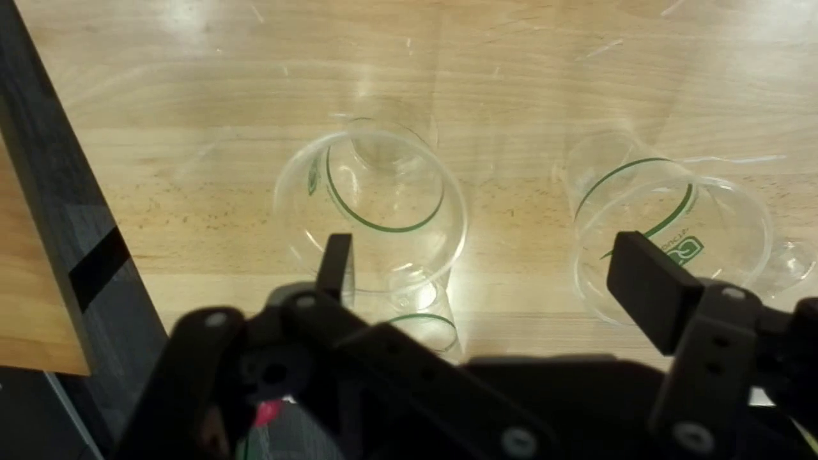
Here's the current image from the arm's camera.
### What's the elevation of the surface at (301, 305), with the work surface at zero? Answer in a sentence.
Its height is 21.8 cm.

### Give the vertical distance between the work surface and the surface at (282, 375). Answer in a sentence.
It's 22.8 cm up.

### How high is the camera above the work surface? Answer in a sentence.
The camera is at 29.7 cm.

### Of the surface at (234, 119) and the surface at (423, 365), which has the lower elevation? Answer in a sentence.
The surface at (234, 119) is lower.

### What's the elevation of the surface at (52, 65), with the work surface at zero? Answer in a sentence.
It's 0.0 cm up.

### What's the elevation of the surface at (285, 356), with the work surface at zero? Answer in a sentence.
Its height is 22.7 cm.

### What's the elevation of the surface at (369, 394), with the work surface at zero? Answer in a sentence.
It's 24.2 cm up.

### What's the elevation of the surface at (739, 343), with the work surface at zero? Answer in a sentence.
It's 23.3 cm up.

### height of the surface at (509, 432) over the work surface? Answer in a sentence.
It's 25.5 cm up.

